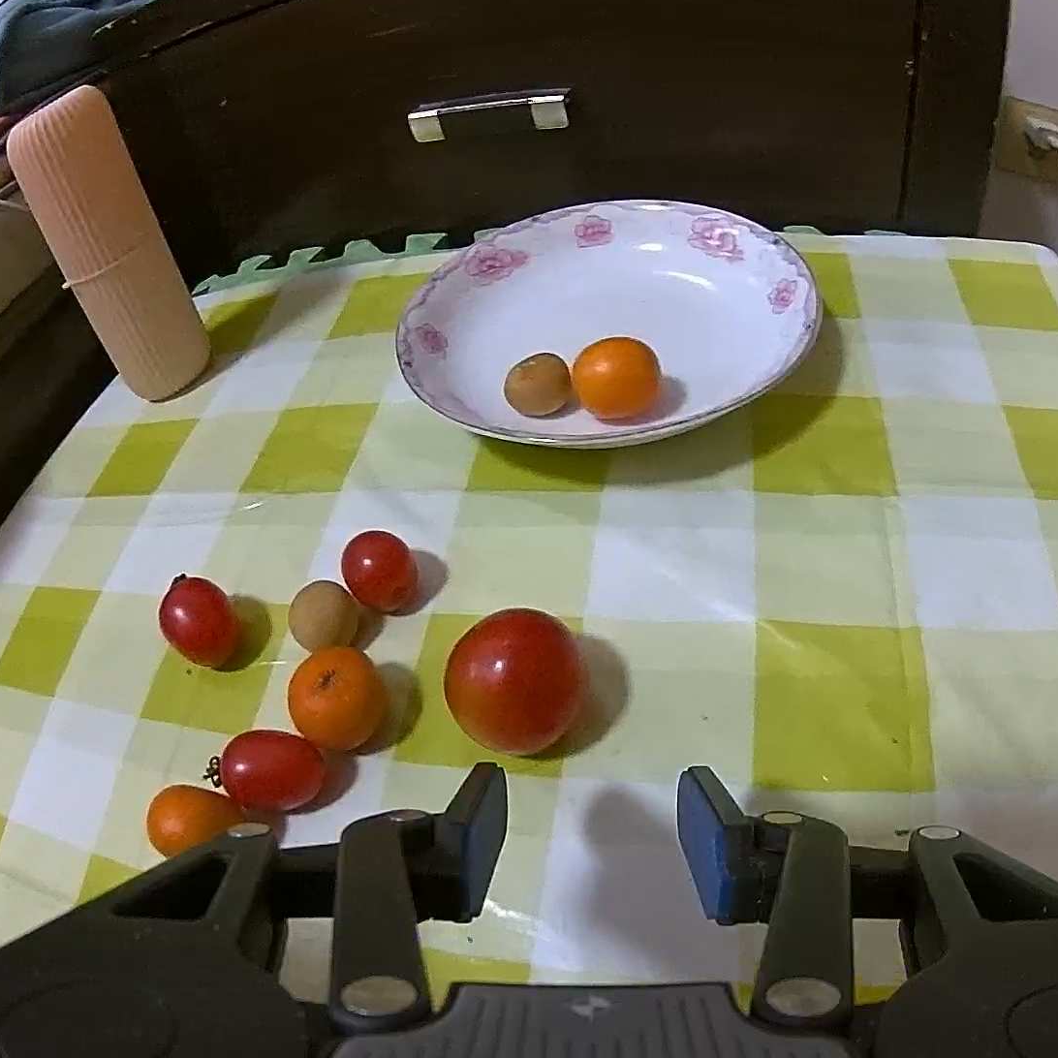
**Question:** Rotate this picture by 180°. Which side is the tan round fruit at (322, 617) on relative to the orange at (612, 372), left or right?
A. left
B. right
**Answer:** B

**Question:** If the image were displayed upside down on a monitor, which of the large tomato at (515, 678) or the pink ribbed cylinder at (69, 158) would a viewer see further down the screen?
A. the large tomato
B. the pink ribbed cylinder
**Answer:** B

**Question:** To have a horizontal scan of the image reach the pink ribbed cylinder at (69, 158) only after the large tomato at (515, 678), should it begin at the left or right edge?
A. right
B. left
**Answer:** A

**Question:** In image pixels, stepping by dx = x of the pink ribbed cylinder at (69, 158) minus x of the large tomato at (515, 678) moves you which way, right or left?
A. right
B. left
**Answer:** B

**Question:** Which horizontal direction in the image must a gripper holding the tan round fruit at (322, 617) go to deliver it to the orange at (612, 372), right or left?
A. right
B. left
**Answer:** A

